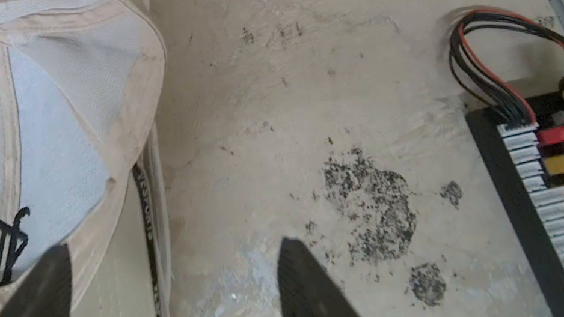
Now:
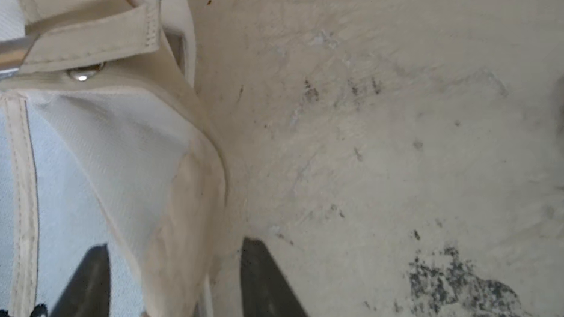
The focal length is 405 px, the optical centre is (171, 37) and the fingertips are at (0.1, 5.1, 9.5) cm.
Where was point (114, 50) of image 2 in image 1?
out of view
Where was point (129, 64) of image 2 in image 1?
out of view
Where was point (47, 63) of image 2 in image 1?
out of view
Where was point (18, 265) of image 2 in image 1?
[3, 181]
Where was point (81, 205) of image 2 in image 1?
[56, 116]
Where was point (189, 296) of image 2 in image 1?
[140, 146]
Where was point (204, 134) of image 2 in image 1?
[152, 28]
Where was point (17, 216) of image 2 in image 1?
[1, 143]
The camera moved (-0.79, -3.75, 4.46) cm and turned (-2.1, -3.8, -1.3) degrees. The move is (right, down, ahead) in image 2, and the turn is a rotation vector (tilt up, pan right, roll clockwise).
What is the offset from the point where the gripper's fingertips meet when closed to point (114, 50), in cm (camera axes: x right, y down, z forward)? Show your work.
Match in image 1: out of view, so can't triangulate
Depth ≈ 12.2 cm
Right of the camera = (x - centre x) · depth / focal length = (114 - 171) · 12.2 / 405 = -1.7 cm
Down from the camera = (y - centre y) · depth / focal length = (50 - 37) · 12.2 / 405 = 0.4 cm
From the fingertips = (right, down, depth) - fingertips = (-1.7, 0.4, 12.2) - (0.1, 5.1, 9.5) = (-1.8, -4.7, 2.7) cm
Between the fingers? no
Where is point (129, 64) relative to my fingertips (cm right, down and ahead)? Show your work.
Match in image 1: out of view, so can't triangulate
Depth ≈ 12.5 cm
Right of the camera = (x - centre x) · depth / focal length = (129 - 171) · 12.5 / 405 = -1.3 cm
Down from the camera = (y - centre y) · depth / focal length = (64 - 37) · 12.5 / 405 = 0.8 cm
From the fingertips = (right, down, depth) - fingertips = (-1.3, 0.8, 12.5) - (0.1, 5.1, 9.5) = (-1.4, -4.3, 3.0) cm
Between the fingers? no
